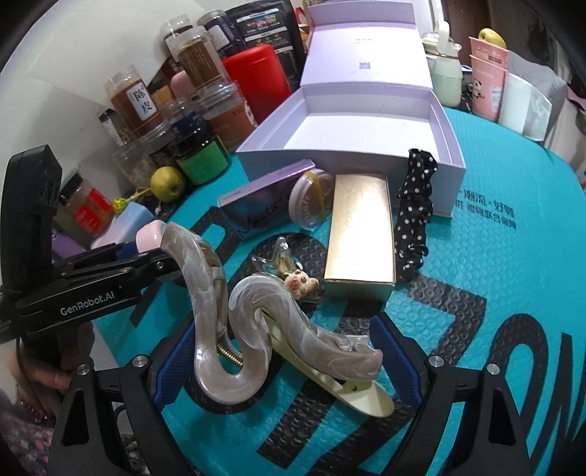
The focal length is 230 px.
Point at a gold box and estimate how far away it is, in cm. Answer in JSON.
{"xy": [361, 226], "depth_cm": 15.0}
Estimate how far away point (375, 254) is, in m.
0.136
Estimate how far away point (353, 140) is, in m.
0.274
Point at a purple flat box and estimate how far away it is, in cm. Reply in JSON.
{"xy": [256, 204], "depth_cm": 19.4}
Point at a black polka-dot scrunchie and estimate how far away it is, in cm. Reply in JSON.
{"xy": [415, 208], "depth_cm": 14.2}
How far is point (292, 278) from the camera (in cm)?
14.8
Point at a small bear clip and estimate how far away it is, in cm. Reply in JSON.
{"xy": [300, 282], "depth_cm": 14.7}
